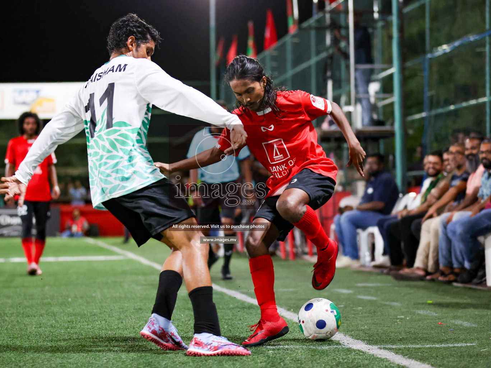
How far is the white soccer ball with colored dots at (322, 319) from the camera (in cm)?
373.0
